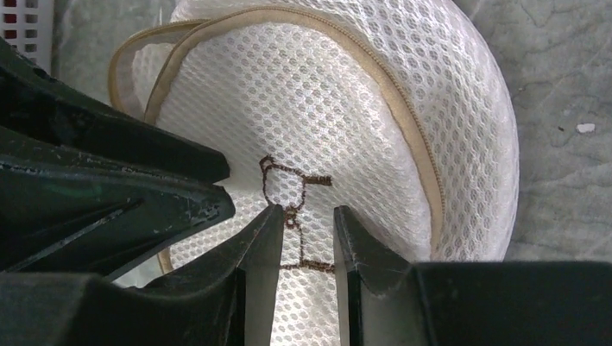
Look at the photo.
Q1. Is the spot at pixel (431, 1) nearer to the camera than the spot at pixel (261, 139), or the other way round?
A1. spot at pixel (431, 1)

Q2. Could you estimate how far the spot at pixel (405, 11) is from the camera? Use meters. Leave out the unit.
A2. 0.113

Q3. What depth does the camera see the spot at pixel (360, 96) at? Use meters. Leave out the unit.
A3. 0.127

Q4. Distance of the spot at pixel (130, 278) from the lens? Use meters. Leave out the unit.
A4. 0.297

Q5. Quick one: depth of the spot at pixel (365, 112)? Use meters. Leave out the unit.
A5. 0.128

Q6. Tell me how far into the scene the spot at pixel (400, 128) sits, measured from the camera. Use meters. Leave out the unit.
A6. 0.125

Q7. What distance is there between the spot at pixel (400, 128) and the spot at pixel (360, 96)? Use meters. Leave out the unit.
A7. 0.018

